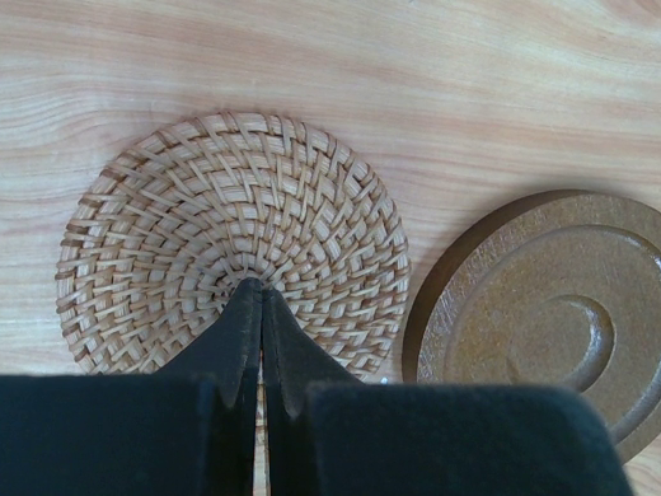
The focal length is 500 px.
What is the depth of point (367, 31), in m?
0.143
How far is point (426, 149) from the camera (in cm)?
15.4
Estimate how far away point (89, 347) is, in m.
0.147
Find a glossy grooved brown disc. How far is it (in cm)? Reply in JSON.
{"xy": [544, 295], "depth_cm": 16.3}
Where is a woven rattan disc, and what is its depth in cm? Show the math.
Location: (220, 200)
Opposite edges: (63, 241), (406, 245)
Span in the image = sqrt((406 - 63)^2 + (245 - 241)^2) = 343 px
True span ≈ 10.3 cm
Distance from the camera = focal length * true span / span in the image = 500 * 10.3 / 343 = 15.0 cm
